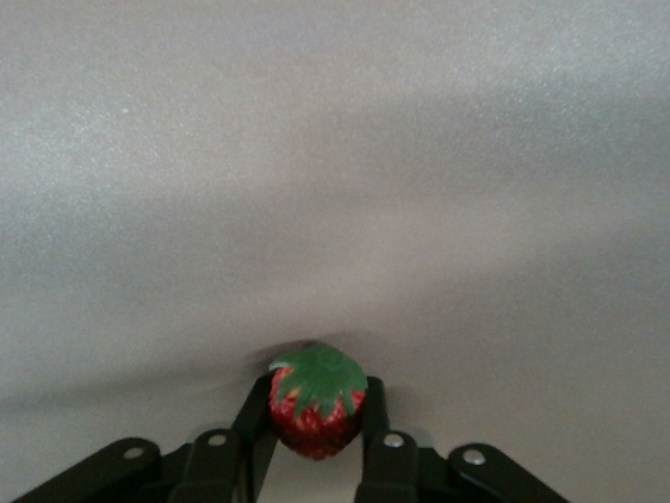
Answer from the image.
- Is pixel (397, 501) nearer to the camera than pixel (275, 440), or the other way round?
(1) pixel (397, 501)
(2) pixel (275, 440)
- 1
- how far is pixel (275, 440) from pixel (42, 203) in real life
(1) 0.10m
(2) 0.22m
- 1
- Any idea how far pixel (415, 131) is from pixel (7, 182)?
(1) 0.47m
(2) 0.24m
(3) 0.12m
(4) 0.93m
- 3
